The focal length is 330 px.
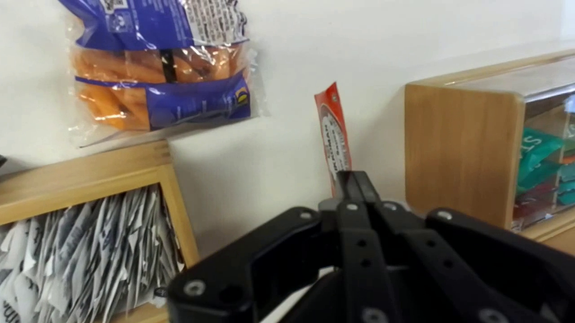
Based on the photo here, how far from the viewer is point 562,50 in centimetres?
33.5

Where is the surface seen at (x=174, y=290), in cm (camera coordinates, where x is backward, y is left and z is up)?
(-8.5, 3.0, -3.3)

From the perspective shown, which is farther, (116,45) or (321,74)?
(321,74)

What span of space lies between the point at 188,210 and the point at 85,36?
124 mm

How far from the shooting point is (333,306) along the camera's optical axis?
8.1 cm

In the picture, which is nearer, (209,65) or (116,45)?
(116,45)

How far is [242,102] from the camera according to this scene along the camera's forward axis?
220 millimetres

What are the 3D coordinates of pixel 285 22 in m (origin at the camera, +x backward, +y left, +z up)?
(-0.227, 0.003, 0.097)

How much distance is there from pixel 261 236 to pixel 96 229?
95mm

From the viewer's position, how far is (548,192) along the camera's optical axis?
250mm

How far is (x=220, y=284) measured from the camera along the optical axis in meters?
0.088

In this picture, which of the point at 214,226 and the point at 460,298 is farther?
the point at 214,226

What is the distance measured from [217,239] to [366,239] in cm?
17.3

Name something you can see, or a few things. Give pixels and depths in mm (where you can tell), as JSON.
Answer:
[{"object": "tea box", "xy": [462, 148], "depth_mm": 235}, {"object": "purple-and-orange bag", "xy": [198, 98], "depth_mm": 196}, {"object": "red sachet", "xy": [334, 139]}]

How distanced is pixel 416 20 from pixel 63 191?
26.6 cm

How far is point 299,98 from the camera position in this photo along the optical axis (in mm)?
245

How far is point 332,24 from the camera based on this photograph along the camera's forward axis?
0.239 m

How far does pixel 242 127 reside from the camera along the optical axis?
23.5 centimetres
